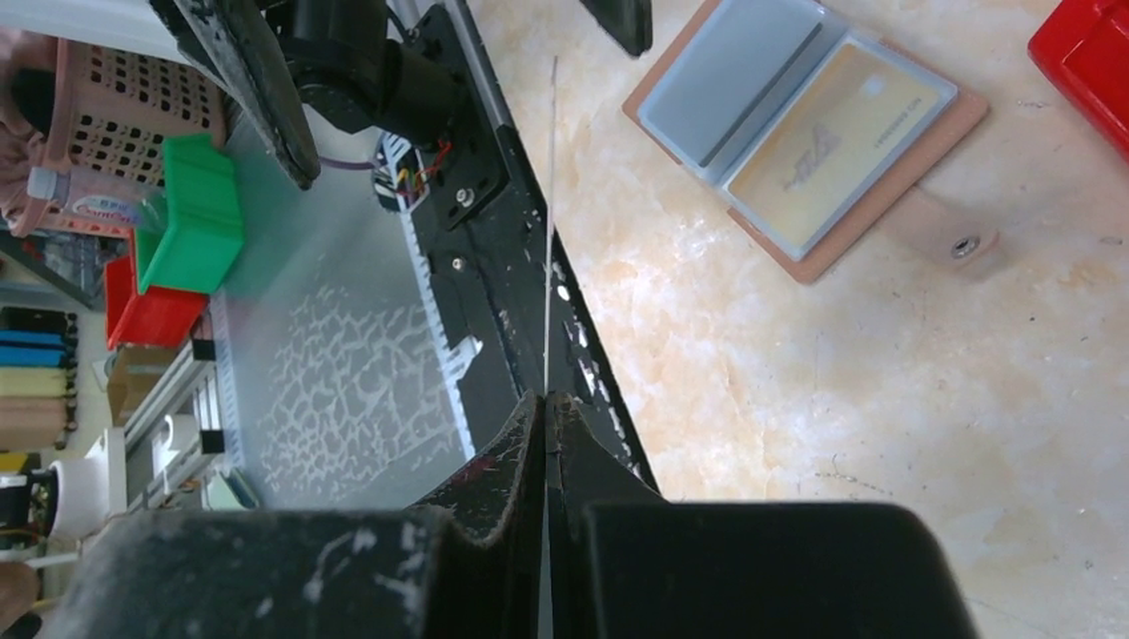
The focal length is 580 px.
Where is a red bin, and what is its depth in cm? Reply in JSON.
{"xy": [151, 318], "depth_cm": 70.3}
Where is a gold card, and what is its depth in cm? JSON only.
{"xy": [872, 100], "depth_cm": 25.8}
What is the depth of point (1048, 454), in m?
0.215
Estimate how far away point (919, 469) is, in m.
0.241
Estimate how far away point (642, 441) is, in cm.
32.7
